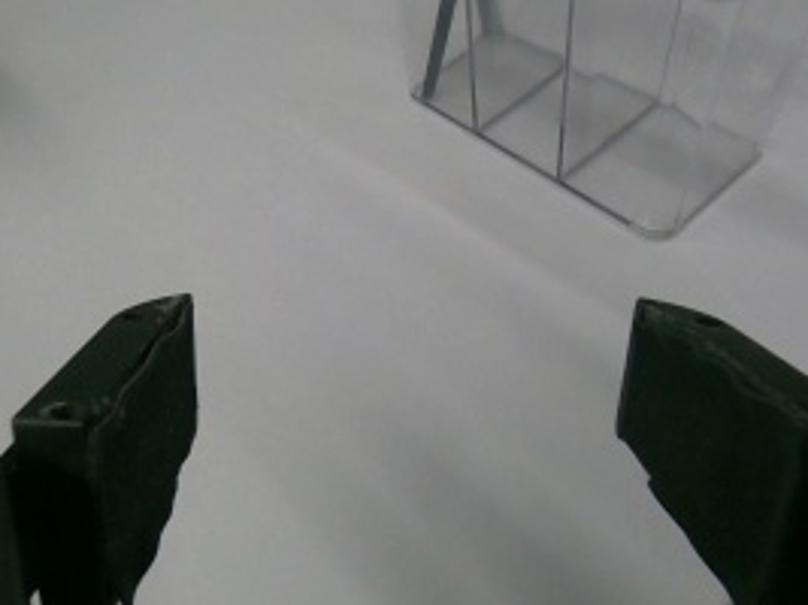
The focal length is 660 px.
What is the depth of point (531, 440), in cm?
18.2
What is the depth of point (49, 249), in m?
0.27
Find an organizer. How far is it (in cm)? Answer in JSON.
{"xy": [606, 37], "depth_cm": 17.5}
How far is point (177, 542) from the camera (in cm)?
18.7
